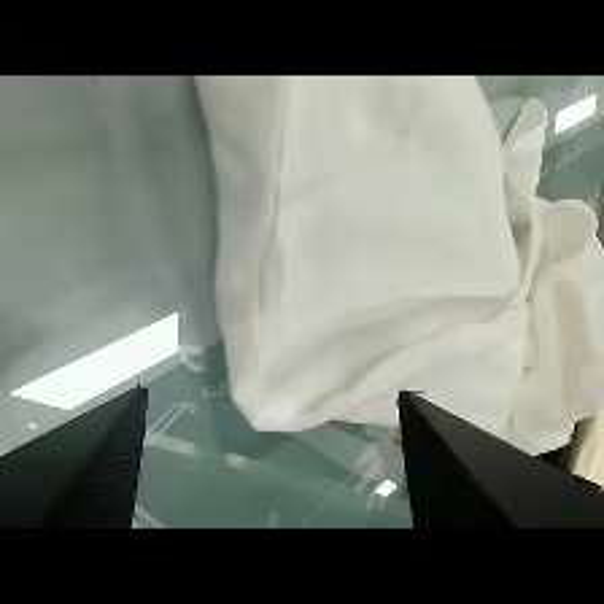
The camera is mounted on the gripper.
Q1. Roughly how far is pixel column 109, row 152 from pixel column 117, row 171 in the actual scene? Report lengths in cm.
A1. ~0.6 cm

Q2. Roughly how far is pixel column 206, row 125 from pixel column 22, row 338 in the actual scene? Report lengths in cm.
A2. ~8.0 cm

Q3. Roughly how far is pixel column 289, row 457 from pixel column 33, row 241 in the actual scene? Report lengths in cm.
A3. ~17.0 cm

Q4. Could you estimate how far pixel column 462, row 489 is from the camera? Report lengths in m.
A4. Somewhere near 0.087 m.

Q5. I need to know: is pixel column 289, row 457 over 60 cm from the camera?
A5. no

